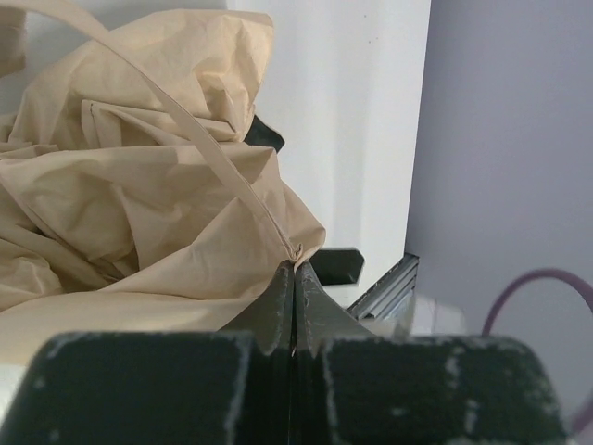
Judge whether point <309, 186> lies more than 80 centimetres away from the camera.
No
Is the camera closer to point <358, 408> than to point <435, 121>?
Yes
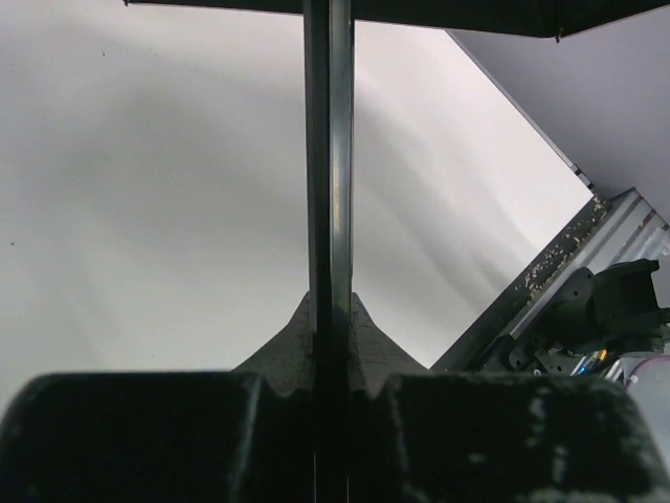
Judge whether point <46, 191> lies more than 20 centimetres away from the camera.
Yes
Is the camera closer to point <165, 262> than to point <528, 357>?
Yes
